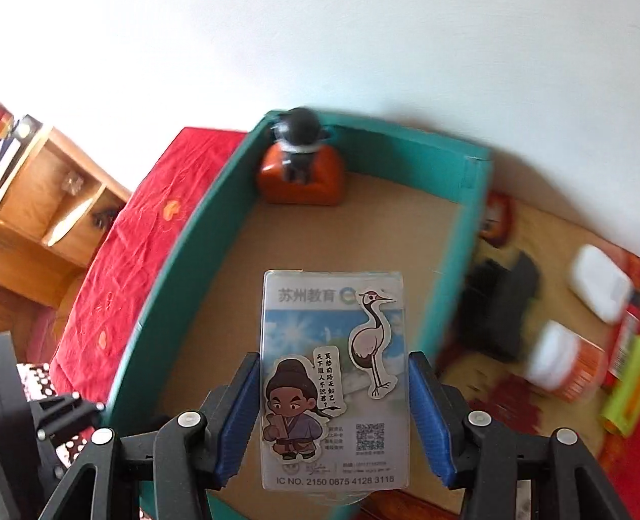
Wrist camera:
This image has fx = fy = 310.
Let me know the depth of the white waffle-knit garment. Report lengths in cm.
no white waffle-knit garment in this image
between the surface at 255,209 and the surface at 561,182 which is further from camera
surface at 255,209
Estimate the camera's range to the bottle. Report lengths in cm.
14.3
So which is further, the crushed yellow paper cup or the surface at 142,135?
not found
